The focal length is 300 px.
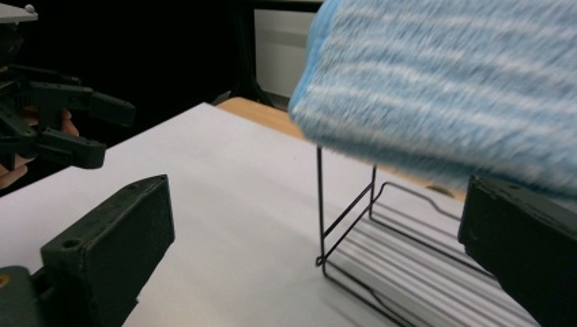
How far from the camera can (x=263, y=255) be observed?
1.180 ft

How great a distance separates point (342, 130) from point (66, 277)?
12.6cm

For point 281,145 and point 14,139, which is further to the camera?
point 281,145

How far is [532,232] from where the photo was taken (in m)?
0.068

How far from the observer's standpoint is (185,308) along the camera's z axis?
0.313 metres

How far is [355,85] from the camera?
15.2cm

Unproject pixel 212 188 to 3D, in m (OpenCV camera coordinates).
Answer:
(-0.119, 0.040, 0.469)

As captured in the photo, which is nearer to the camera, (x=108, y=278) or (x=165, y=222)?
(x=108, y=278)

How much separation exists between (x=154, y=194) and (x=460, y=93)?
0.128 meters

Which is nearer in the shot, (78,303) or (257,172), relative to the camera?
(78,303)

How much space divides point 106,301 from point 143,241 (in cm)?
1.6

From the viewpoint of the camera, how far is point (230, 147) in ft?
1.834

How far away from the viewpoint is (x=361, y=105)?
14.7 centimetres

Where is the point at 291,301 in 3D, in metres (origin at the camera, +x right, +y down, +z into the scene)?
(0.004, 0.146, 0.310)

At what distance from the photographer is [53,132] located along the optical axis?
21.9 centimetres

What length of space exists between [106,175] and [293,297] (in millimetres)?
406

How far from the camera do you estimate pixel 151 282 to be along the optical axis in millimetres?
341
